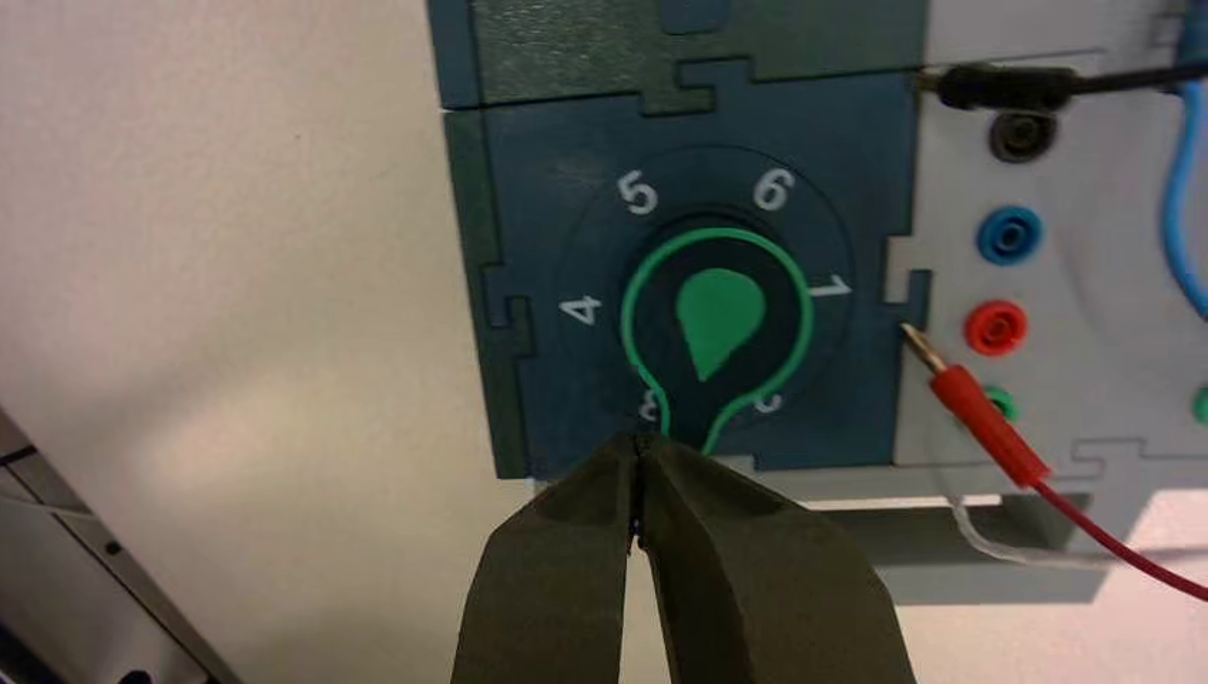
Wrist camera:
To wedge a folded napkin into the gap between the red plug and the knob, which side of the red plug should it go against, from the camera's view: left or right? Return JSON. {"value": "left"}
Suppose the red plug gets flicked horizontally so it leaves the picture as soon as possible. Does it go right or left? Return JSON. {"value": "right"}
